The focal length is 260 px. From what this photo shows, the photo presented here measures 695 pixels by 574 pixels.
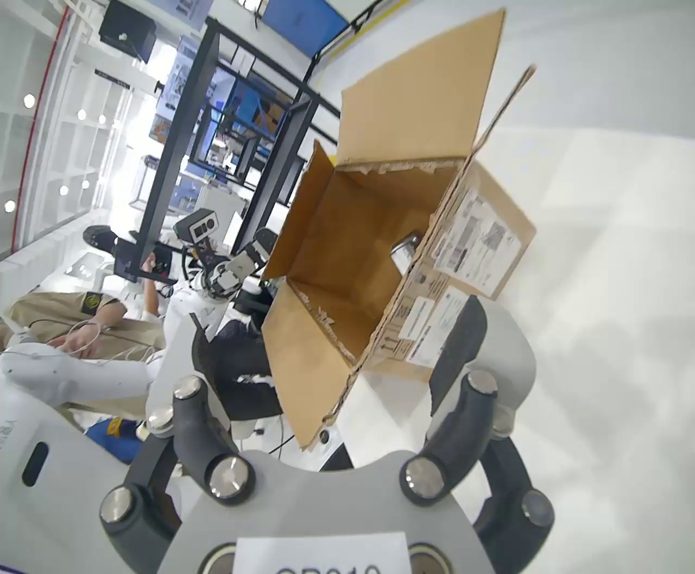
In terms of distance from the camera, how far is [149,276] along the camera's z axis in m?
0.90

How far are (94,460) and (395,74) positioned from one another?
0.75 metres

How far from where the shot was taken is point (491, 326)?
3.10 inches

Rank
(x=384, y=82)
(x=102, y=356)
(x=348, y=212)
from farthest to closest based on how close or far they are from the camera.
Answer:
(x=102, y=356) → (x=348, y=212) → (x=384, y=82)

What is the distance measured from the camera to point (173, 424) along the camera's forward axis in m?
0.07

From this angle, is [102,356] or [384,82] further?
[102,356]

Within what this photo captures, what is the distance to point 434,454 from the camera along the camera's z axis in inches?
2.41

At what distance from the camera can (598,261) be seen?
0.828 ft

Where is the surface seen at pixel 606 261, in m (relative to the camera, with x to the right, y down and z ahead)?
(0.267, -0.028, 0.247)

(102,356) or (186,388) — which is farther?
(102,356)

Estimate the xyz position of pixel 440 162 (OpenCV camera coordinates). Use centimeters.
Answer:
(10.0, -12.4, 25.5)

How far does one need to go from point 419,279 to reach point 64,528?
1.889ft

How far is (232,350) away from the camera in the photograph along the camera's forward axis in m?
1.16

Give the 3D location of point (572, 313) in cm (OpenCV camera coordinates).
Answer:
(24.0, 2.6, 26.1)

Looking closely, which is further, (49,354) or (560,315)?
(49,354)

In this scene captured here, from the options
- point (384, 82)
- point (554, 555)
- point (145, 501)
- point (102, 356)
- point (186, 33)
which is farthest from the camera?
point (186, 33)

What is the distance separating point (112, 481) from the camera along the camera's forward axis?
430 millimetres

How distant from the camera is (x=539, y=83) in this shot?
3.187 ft

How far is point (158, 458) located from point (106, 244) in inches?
83.59

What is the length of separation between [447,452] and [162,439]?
7.8cm

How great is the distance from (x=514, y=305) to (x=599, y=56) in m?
1.21

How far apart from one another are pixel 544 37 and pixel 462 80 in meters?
1.40

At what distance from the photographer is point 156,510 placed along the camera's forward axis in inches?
2.45
